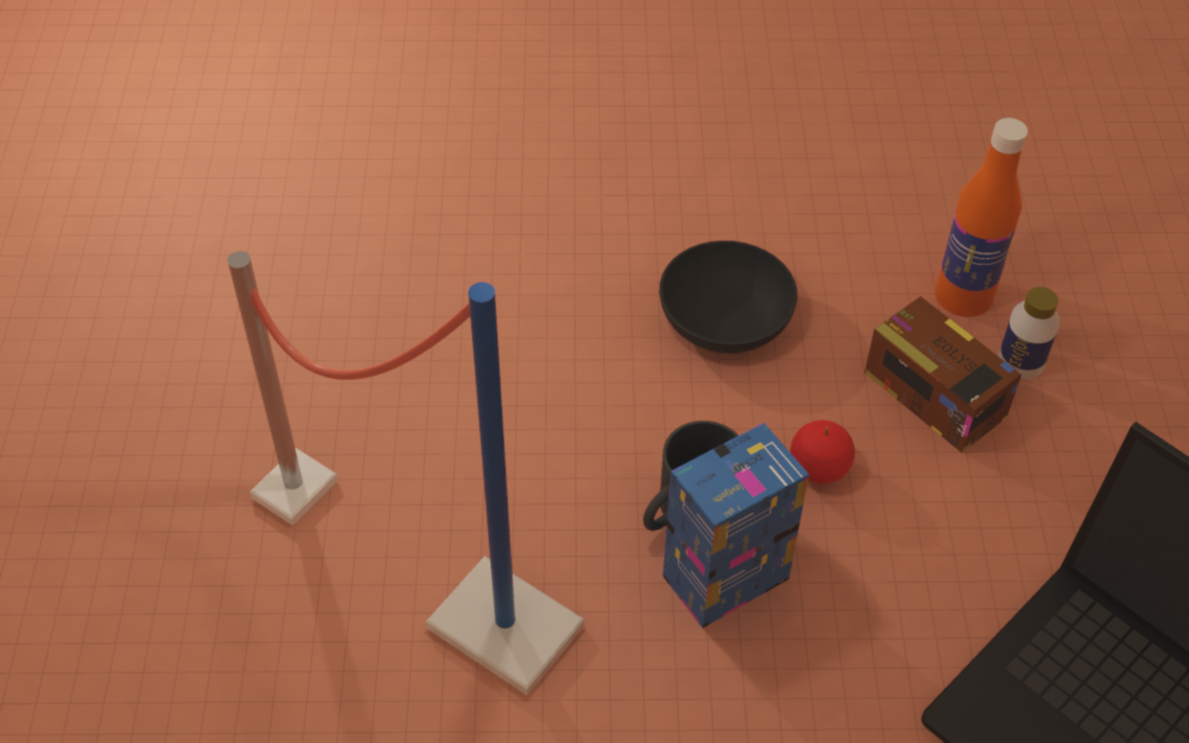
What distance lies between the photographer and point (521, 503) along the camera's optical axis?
1497mm

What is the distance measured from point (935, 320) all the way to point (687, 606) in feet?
1.24

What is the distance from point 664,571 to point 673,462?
0.360 ft

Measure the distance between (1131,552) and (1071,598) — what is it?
0.08 m

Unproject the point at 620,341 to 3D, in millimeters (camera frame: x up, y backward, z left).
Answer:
(30, -1621, -27)

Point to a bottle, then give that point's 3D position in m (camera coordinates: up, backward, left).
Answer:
[983, 227], at (0.138, -1.543, -0.372)

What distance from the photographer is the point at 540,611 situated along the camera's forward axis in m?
1.41

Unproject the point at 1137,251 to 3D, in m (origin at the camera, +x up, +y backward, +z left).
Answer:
(0.127, -1.703, -0.574)

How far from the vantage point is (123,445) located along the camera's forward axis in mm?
1536

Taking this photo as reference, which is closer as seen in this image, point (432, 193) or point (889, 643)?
point (889, 643)

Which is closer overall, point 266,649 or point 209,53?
point 266,649

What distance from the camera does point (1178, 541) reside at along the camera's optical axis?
133.1cm

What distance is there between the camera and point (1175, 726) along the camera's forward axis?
1348mm

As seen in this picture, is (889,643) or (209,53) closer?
(889,643)

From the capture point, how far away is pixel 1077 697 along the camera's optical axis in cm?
136.4

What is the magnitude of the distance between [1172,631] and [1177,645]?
1.6 cm

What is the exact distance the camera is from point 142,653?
139.7 cm

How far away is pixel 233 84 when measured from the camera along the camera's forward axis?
1.85m
